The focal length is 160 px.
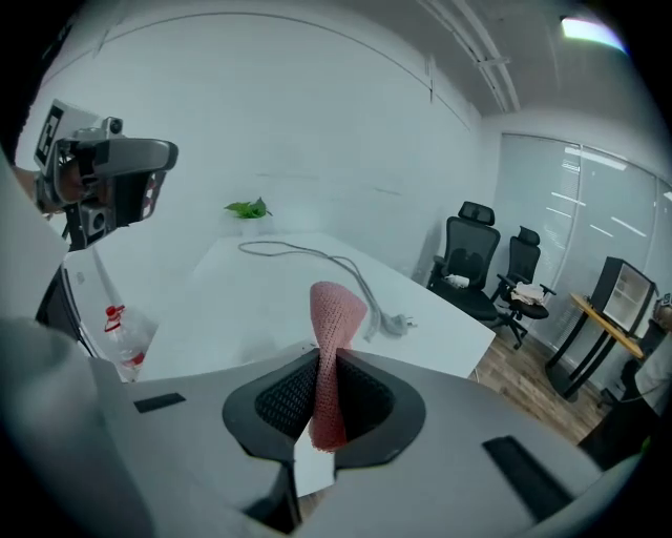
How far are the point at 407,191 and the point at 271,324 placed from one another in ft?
4.366

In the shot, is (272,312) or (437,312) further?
(437,312)

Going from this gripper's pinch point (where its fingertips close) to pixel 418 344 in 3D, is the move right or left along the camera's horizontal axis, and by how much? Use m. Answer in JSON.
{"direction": "right", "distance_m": 0.142}

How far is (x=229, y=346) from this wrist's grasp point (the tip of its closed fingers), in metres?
0.177

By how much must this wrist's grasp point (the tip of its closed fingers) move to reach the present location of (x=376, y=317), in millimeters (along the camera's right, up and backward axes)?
(81, -32, -168)

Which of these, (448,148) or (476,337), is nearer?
(476,337)

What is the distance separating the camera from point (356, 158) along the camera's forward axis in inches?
33.49

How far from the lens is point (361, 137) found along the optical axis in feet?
2.628

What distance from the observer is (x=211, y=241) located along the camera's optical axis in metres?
0.693

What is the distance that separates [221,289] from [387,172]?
1.175 meters

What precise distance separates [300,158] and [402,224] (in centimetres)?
93.4

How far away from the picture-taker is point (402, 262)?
57.12 inches

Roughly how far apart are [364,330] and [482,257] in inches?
60.80

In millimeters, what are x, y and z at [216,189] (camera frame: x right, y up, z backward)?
(-574, 392, -613)

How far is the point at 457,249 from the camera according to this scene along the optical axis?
4.000 ft

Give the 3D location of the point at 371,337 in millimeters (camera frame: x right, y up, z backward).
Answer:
(55, -104, -231)

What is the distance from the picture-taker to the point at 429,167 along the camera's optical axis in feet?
3.695

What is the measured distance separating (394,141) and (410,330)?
123.2 cm

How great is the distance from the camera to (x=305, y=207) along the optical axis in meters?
0.853

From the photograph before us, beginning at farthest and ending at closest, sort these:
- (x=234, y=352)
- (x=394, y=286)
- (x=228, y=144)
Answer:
(x=228, y=144)
(x=394, y=286)
(x=234, y=352)

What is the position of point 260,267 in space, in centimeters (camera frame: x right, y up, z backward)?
(-21.5, 0.9, -43.2)

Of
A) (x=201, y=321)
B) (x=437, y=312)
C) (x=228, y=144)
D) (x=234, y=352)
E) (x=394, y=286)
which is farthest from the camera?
(x=228, y=144)

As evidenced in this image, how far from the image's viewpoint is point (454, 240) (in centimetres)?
122.6

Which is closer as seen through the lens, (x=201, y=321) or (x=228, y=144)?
(x=201, y=321)

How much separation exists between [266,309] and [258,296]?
48mm

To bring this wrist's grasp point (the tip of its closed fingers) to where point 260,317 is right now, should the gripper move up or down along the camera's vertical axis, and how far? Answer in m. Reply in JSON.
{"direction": "down", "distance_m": 0.029}

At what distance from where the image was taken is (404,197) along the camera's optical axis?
1138 millimetres
